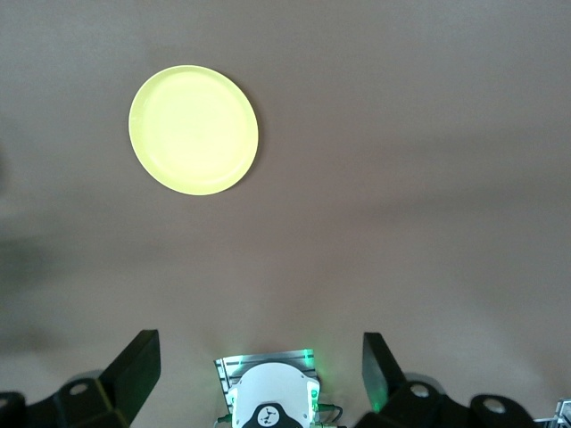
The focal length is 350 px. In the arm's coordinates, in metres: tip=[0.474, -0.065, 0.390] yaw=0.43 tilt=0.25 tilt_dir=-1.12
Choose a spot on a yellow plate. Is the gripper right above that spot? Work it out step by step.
Yellow plate: pixel (194, 130)
Where the gripper would land: (276, 162)
Error right in the picture ≈ -0.120 m
Error up in the picture ≈ 0.051 m
Picture right, in the arm's axes = (cos(yaw), sin(yaw)) = (cos(0.43), sin(0.43)) = (0.909, 0.417)
Picture up, in the arm's axes = (-sin(yaw), cos(yaw)) = (-0.417, 0.909)
Move = error right × picture right + error up × picture up = -0.120 × (0.909, 0.417) + 0.051 × (-0.417, 0.909) = (-0.130, -0.004) m
New position = tip + move = (0.474, -0.065) + (-0.130, -0.004) = (0.344, -0.069) m
Length of the move = √((-0.130)² + (-0.004)²) = 0.130 m
Lined up (within 0.02 m)? 0.130 ≥ 0.02, so no
